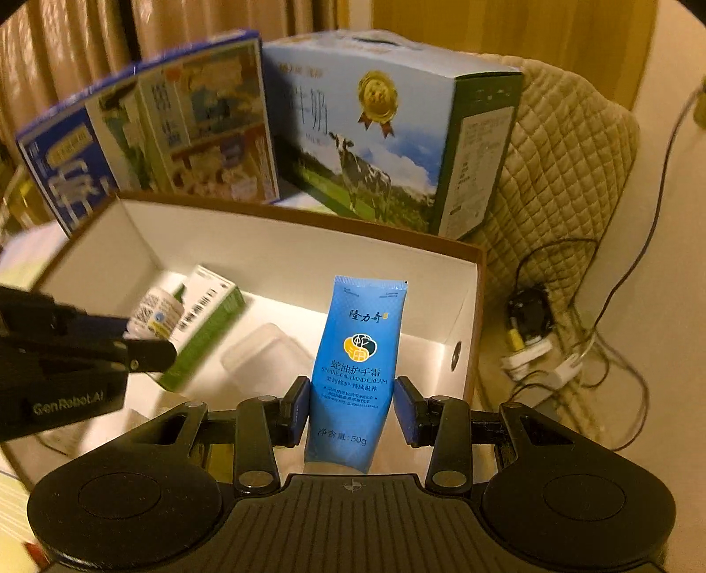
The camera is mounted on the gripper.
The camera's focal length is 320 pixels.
Measured from the camera, the closer of the point at x=214, y=170 and the point at x=612, y=226 is the point at x=214, y=170.
Of the point at x=132, y=297 and the floor power strip located at x=529, y=357, the camera is closer to the point at x=132, y=297.
Seen from the camera, the point at x=336, y=230 lies at a depth of 216mm.
The point at x=553, y=180 appears at a camera distance of 450mm.
The point at x=264, y=274 appears at a camera distance of 283mm.
